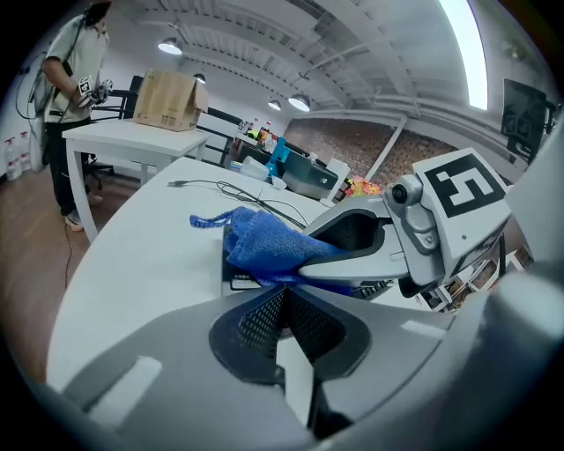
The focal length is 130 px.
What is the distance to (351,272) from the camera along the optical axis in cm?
9.8

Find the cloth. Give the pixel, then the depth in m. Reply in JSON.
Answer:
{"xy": [260, 243], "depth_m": 0.102}

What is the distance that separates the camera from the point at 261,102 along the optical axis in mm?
3804

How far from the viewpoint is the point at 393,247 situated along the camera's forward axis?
9.1 centimetres

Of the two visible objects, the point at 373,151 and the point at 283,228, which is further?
the point at 373,151

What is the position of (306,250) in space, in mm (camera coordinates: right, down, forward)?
(20, 25, 117)

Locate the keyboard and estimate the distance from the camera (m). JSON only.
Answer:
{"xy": [240, 278], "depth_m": 0.114}

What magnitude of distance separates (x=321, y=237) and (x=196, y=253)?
0.14 metres

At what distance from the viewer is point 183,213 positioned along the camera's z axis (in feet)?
0.54

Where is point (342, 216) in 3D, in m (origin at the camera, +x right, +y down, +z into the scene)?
(0.063, -0.007, 0.136)

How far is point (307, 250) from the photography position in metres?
0.12

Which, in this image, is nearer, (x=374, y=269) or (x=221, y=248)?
(x=374, y=269)

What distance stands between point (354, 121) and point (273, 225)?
12.477 feet

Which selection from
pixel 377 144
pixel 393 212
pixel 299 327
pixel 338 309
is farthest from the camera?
pixel 377 144

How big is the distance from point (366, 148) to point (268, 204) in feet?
9.64

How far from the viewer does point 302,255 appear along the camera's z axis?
0.377ft

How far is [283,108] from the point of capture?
4.25m

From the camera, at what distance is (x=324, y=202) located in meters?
0.58

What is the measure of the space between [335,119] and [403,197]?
4308 millimetres
